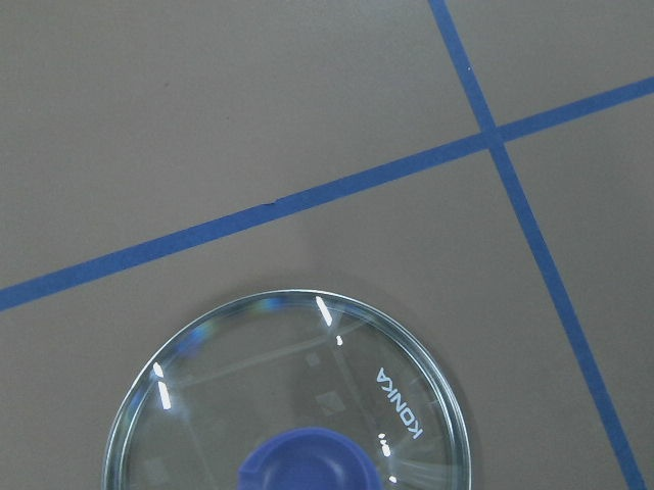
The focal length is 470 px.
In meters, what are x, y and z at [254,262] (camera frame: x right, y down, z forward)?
(-0.037, 0.008, 0.246)

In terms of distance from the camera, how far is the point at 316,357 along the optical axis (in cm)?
24.3

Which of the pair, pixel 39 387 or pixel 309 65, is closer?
pixel 39 387

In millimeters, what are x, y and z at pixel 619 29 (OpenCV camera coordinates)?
(187, -139, 300)

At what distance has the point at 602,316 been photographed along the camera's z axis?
0.270 meters

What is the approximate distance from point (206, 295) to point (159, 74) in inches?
4.77

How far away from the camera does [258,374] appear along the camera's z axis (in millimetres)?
238

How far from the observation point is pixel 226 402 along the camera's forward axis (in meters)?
0.234

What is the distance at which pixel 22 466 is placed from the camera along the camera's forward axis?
218 millimetres

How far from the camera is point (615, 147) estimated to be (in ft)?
0.942

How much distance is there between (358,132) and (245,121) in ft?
0.203

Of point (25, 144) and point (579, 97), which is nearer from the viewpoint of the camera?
point (25, 144)

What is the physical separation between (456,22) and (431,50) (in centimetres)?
2.5

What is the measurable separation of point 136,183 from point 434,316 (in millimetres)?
171

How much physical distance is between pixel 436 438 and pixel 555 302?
101 mm

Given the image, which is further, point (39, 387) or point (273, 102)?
point (273, 102)

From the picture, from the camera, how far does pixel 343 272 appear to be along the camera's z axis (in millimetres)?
252

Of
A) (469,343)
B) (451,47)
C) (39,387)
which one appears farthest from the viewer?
(451,47)

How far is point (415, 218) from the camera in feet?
0.859

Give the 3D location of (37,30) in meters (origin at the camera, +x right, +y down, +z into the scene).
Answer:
(-0.152, -0.114, 0.247)

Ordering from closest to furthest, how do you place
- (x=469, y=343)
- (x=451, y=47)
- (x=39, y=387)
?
(x=39, y=387), (x=469, y=343), (x=451, y=47)

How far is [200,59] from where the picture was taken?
0.257 m

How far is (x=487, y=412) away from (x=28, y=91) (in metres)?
0.292
